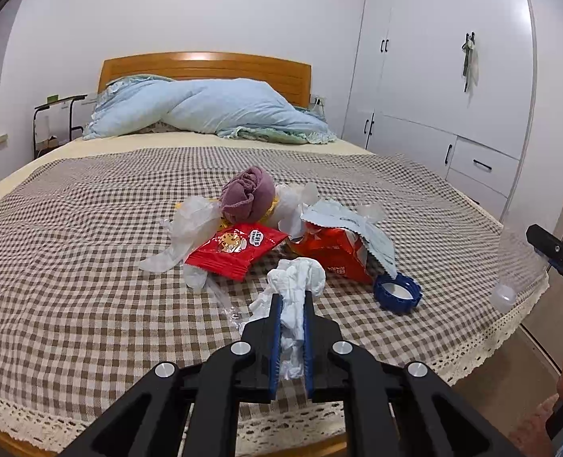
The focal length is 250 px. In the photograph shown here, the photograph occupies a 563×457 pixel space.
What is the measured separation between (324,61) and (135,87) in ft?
5.257

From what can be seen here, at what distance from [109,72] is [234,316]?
7.196 feet

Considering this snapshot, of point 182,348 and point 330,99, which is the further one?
point 330,99

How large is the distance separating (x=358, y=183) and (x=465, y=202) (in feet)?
1.363

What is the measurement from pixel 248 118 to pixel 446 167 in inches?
44.55

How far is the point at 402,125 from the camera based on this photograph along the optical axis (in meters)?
1.487

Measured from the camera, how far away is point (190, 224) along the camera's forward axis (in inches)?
9.87

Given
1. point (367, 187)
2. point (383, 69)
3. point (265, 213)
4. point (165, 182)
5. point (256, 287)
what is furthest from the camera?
point (383, 69)

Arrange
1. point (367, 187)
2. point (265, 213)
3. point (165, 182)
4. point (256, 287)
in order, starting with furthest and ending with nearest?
point (367, 187) > point (165, 182) > point (265, 213) > point (256, 287)

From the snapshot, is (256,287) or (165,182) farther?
(165,182)

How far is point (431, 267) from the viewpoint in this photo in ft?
1.018

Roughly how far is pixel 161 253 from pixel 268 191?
5.72 inches

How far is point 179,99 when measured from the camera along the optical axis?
3.803 feet

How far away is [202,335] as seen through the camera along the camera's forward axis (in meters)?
0.167

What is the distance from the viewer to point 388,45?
1447 millimetres

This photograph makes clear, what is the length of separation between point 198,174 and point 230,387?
51.2cm

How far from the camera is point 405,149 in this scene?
1.494m

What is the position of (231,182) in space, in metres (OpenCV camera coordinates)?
(-0.060, -0.055, 0.287)

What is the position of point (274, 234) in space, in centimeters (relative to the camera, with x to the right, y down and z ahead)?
(-0.8, 0.7, 26.3)

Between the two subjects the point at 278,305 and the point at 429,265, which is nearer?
the point at 278,305

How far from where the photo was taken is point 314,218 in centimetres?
25.1

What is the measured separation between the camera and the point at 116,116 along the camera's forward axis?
3.580 ft

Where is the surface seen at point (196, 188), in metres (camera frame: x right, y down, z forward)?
(-0.161, -0.076, 0.445)
